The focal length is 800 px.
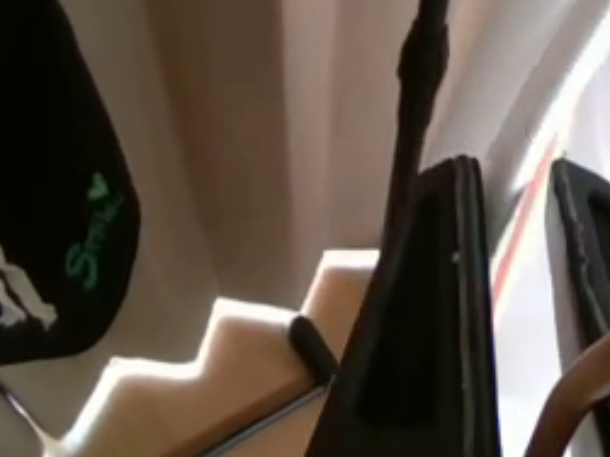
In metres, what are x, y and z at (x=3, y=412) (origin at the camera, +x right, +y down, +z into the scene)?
(-0.383, 0.239, 1.110)

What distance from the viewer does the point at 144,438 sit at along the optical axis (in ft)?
4.032

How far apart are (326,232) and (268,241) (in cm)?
9.2

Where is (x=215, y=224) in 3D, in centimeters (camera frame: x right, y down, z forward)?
(-11.2, -0.5, 108.5)

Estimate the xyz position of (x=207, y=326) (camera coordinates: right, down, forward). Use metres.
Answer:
(-0.146, 0.156, 1.299)

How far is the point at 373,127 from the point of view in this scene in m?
1.027

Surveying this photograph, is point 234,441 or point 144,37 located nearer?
point 144,37

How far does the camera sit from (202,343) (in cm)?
130.8

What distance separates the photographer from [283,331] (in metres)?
1.327

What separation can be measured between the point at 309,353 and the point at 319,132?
42.9 cm

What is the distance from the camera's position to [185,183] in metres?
0.992

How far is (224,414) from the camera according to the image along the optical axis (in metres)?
1.248

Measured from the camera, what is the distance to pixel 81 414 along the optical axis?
4.122ft

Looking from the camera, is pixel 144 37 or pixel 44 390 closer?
pixel 144 37

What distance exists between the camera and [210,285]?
1.200 meters

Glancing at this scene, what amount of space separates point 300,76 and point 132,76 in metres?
0.185

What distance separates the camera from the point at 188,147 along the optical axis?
0.939m

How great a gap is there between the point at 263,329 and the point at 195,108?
0.533 m

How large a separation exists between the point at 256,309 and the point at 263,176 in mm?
354

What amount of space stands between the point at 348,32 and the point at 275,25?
0.295 ft

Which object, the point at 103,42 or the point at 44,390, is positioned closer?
the point at 103,42
